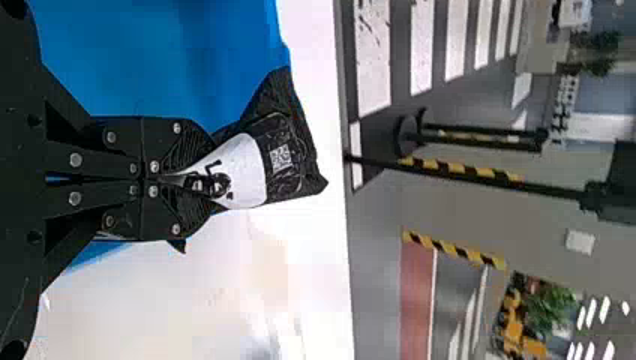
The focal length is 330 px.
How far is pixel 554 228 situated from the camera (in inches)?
79.23

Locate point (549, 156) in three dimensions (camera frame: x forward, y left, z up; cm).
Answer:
(226.5, -162.8, 15.5)

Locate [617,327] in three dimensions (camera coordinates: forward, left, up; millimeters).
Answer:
(6475, -5994, -2996)

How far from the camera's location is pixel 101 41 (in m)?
0.251

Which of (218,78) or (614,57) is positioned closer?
(218,78)

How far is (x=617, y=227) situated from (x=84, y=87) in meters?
2.452

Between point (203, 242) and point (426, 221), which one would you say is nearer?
point (203, 242)

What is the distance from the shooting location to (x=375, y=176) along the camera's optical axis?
223.9 cm

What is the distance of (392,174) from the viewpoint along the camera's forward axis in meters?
2.439

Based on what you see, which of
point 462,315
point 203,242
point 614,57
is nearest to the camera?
point 203,242

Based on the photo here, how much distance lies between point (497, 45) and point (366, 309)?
150.39 inches

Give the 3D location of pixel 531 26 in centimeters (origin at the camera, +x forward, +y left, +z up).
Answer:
(557.7, -370.1, 265.3)

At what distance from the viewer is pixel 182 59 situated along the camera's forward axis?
303mm

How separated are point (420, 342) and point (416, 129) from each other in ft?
8.879

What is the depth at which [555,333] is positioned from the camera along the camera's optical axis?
26.526 feet

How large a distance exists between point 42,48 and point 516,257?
8.566 feet

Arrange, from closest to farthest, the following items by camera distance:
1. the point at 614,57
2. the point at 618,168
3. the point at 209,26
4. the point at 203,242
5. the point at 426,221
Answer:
the point at 209,26 < the point at 203,242 < the point at 618,168 < the point at 426,221 < the point at 614,57

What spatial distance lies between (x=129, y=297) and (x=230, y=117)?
0.203m

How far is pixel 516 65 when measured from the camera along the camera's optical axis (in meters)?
5.524

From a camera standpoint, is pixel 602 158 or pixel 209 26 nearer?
pixel 209 26

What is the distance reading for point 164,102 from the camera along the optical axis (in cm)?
29.9

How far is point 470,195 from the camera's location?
89.90 inches

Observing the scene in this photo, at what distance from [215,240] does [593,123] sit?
10735mm
